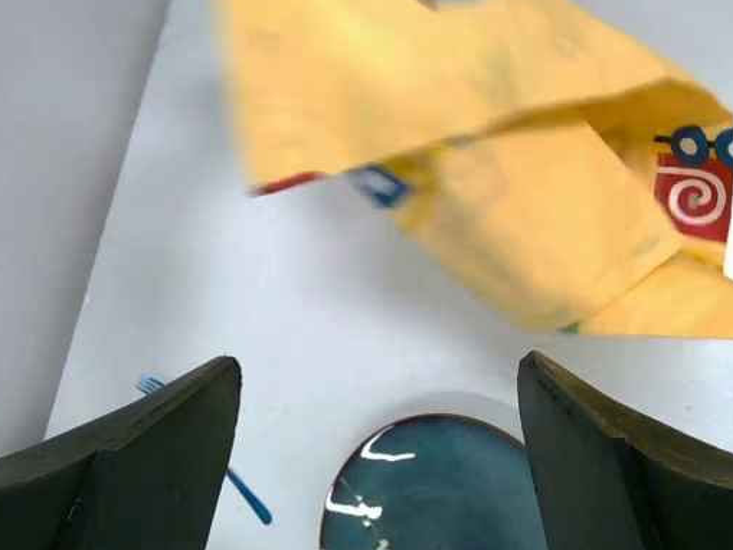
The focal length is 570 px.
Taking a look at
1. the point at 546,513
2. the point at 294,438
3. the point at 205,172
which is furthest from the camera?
the point at 205,172

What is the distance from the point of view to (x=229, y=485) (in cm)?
54.4

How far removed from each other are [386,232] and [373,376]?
0.125 metres

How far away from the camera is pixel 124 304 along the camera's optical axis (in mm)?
676

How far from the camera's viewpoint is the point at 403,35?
0.775ft

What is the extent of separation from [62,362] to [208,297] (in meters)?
0.284

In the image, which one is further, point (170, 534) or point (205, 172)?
point (205, 172)

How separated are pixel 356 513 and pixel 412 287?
0.187 m

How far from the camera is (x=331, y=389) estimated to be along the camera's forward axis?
0.503 metres

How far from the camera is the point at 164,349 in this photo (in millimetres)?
626

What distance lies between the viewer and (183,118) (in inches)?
26.83

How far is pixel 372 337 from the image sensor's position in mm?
489

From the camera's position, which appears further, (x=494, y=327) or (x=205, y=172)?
(x=205, y=172)

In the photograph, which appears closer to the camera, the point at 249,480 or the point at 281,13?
the point at 281,13

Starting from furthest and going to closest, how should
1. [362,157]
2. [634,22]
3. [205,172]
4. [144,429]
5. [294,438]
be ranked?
[205,172], [294,438], [634,22], [362,157], [144,429]

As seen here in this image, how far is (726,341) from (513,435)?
15.6 cm

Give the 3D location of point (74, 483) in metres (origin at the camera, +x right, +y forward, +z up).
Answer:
(-0.038, 0.075, -0.027)

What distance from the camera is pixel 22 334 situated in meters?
0.703

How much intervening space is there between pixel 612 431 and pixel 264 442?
483mm

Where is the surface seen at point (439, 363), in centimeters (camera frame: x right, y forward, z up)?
(5.9, 45.2, -7.1)

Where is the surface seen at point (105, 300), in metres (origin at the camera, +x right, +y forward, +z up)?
(-0.312, 0.697, -0.031)

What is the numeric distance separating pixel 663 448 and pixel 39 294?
76.8 cm

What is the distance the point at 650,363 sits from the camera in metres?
0.371
